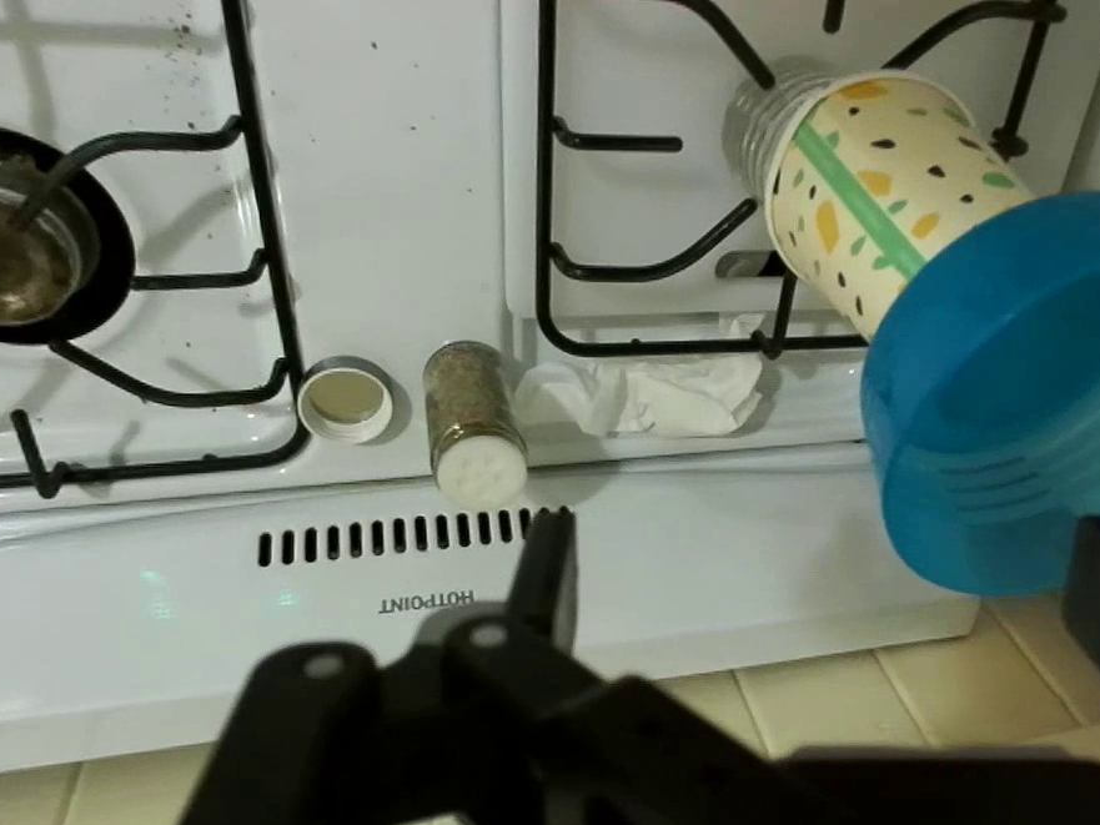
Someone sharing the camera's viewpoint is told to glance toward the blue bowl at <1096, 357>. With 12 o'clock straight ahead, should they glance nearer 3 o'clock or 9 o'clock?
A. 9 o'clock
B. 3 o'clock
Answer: B
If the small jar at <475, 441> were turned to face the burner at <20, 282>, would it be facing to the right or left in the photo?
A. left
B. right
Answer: A
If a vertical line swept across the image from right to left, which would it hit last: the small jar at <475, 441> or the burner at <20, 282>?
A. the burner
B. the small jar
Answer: A
